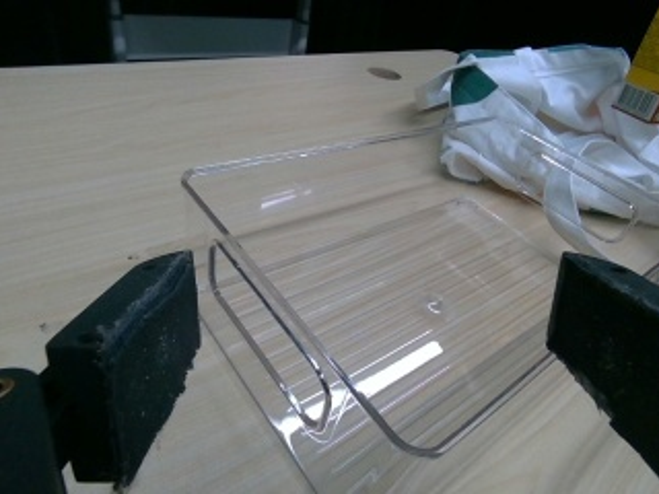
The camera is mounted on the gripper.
<question>Given 70 centimetres, is the spot at (258, 81) nearer the camera than that? Answer yes or no.</question>
<answer>Yes.</answer>
<question>Give me the range from the camera to the spot at (114, 326). I need it in cm.</question>
<answer>About 6.7 centimetres.</answer>
<question>how far away is the spot at (357, 198) from the camera in this shot
I need it in cm.</question>
<answer>37.0 centimetres, roughly.</answer>
<question>Depth check: is the spot at (11, 309) in front of the spot at (474, 79) from the camera's point of view? Answer yes or no.</question>
<answer>Yes.</answer>
<question>How much more distant than the spot at (258, 202) is the spot at (495, 167)? I need it in cm.</question>
<answer>The spot at (495, 167) is farther by 5.4 centimetres.</answer>
<question>Using depth, how far is the spot at (258, 202) from the spot at (357, 198)? I need it in cm.</question>
<answer>8.2 centimetres</answer>
